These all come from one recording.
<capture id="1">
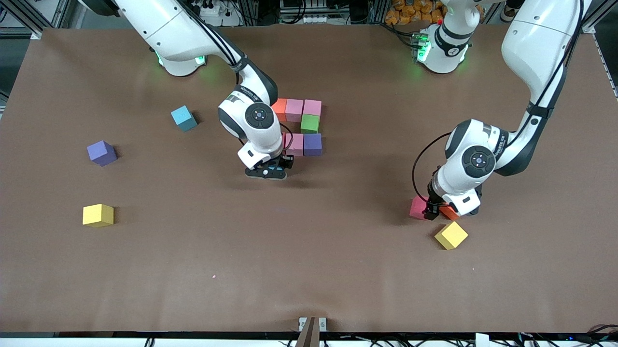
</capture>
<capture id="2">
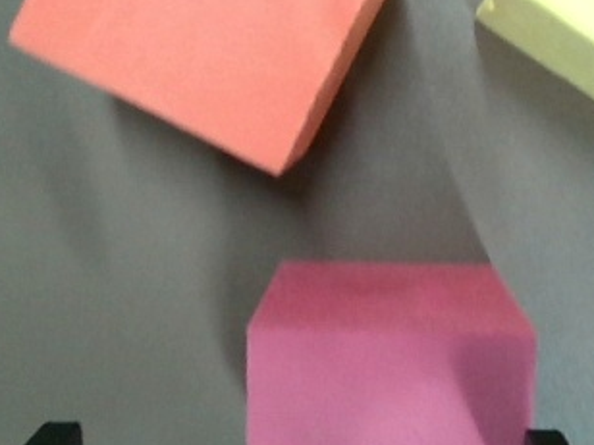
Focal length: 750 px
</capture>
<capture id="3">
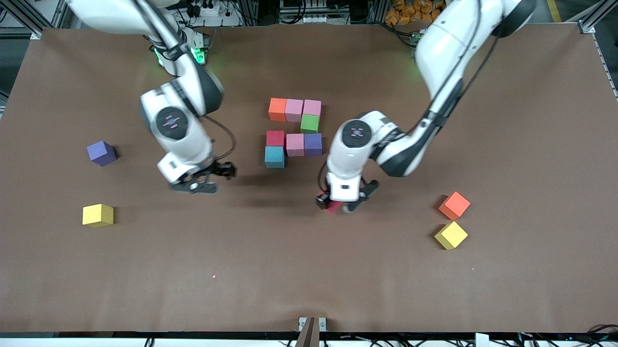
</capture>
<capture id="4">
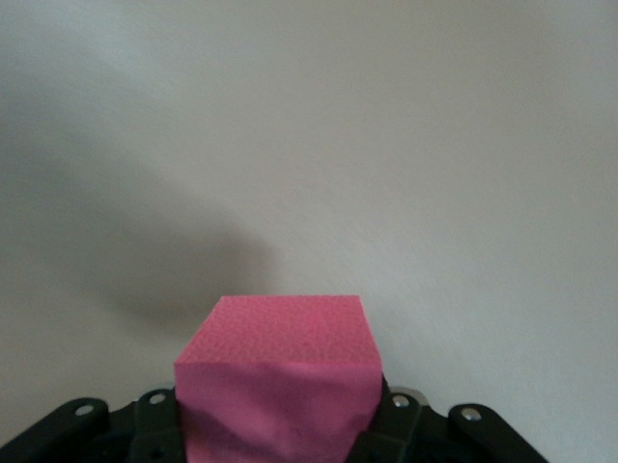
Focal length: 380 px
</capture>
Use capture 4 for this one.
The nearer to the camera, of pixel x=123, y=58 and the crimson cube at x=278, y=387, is the crimson cube at x=278, y=387.
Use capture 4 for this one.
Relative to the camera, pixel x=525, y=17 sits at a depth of 25.3 cm.
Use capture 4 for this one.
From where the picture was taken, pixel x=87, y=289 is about 21.6 cm away.
